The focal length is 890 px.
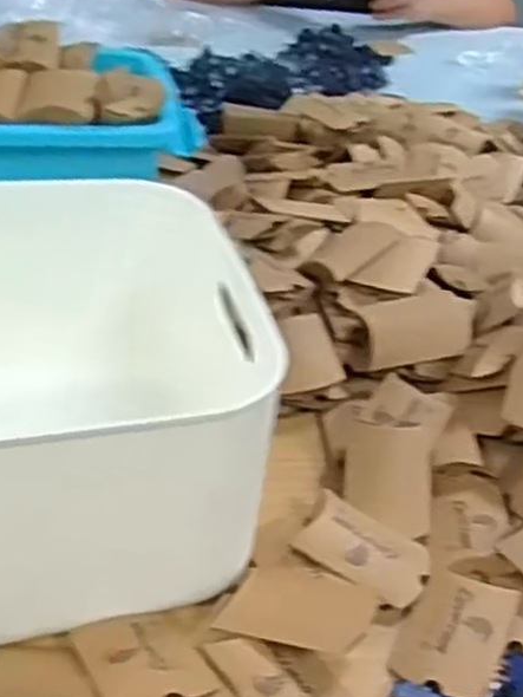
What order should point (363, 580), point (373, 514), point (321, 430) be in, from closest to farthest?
point (363, 580), point (373, 514), point (321, 430)

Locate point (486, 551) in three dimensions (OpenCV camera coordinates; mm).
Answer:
(146, 131, 562)

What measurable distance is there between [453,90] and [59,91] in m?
0.850

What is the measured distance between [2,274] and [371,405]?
27.5cm

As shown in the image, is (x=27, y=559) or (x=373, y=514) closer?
(x=27, y=559)

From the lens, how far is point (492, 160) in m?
1.001

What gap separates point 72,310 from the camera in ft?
2.155

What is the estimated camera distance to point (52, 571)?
0.495 m

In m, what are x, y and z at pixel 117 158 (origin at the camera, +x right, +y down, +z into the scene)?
(-0.116, -0.154, 0.753)

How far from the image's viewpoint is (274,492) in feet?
2.061

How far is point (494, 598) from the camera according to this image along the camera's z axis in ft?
1.741

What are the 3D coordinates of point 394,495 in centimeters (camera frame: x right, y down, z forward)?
(9.2, 10.1, 60.5)

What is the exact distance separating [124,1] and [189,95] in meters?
0.291

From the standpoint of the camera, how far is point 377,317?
71.1cm

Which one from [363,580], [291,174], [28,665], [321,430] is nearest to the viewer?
[28,665]

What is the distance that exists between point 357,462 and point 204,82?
672 millimetres

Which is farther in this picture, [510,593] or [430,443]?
[430,443]

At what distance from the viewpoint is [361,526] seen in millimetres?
572

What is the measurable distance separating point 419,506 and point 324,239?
30.9 centimetres

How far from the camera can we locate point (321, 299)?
2.473 feet

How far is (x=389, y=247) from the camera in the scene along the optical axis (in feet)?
2.564

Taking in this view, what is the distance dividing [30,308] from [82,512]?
21.6cm

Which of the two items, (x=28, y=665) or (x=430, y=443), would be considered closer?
(x=28, y=665)
